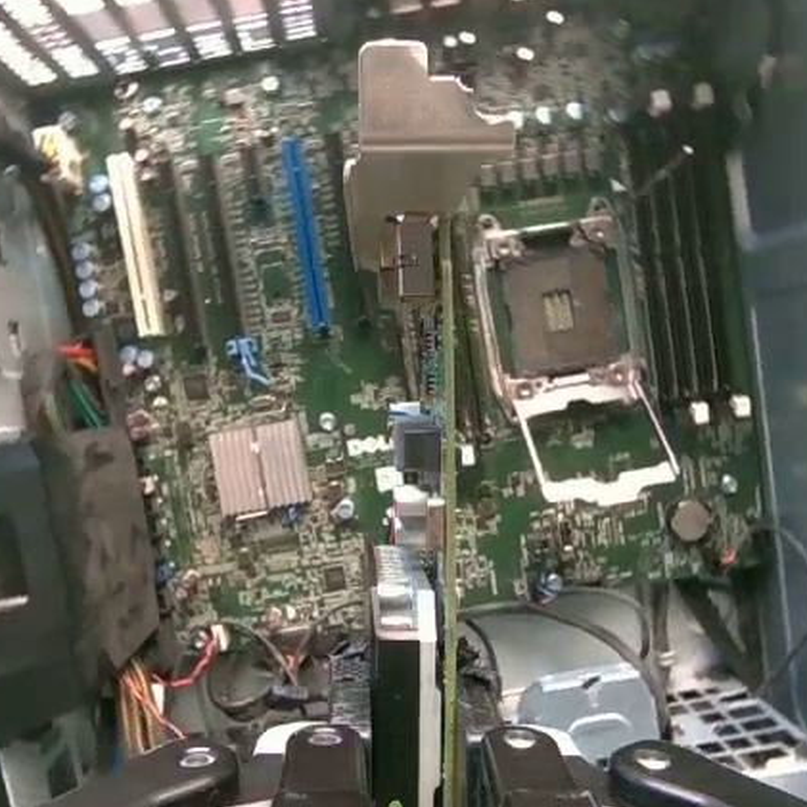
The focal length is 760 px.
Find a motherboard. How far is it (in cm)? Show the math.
Position in the image: (273, 363)
Edges: (122, 369), (735, 277)
Size in pixels = √((735 - 122)² + (369 - 277)²) = 620 px
Physical size ≈ 30.2 cm
Depth = focal length × physical size / size in pixels = 760 × 30.2 / 620 = 37.0 cm
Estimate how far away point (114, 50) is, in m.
0.33
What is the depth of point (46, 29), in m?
0.30
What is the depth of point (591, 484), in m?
0.33
